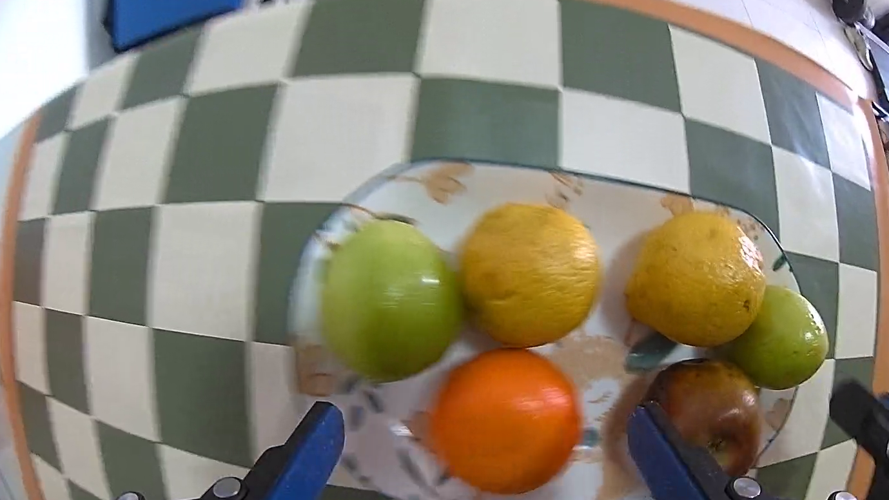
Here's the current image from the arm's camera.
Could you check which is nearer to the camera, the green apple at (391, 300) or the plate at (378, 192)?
Should be the green apple.
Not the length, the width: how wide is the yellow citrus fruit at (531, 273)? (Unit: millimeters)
54 millimeters
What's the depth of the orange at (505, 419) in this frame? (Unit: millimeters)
140 millimeters.
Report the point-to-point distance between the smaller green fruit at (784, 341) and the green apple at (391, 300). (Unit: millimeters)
It's about 174 millimeters.
